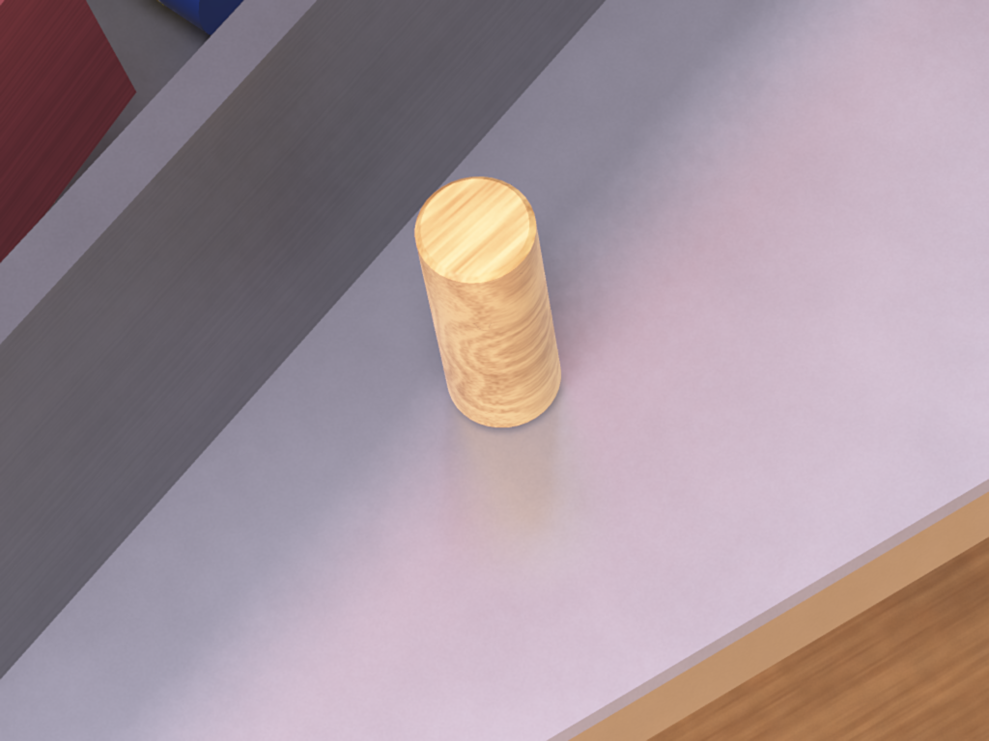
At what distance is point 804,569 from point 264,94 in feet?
0.573

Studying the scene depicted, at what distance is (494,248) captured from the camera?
100.7 centimetres

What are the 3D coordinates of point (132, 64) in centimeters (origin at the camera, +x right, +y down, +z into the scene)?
(-9.2, -7.8, 112.6)

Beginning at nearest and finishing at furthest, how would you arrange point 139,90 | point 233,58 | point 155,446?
point 233,58
point 155,446
point 139,90

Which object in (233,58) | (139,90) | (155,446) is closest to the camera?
(233,58)

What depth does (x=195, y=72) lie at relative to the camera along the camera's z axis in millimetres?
985

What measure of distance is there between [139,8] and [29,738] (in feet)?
0.661

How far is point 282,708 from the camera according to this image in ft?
3.424

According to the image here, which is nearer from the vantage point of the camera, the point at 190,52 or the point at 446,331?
the point at 446,331

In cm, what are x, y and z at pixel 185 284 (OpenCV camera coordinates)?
(-7.1, -2.0, 101.7)

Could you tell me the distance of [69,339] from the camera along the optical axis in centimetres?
98.4

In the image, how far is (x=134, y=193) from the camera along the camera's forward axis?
0.973m

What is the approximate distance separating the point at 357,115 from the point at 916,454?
15.7 centimetres

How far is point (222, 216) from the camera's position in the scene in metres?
1.013

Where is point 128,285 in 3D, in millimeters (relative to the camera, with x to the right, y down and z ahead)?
(-82, -19, 993)

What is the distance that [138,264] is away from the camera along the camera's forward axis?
0.992m

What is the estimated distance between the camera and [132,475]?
1.051m

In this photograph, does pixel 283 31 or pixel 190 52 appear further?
pixel 190 52

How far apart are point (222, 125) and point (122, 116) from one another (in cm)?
13.6

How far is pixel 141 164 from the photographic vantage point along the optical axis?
3.202ft

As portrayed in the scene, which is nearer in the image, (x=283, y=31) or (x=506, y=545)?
(x=283, y=31)

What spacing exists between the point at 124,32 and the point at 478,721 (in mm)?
214

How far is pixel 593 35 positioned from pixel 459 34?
67mm
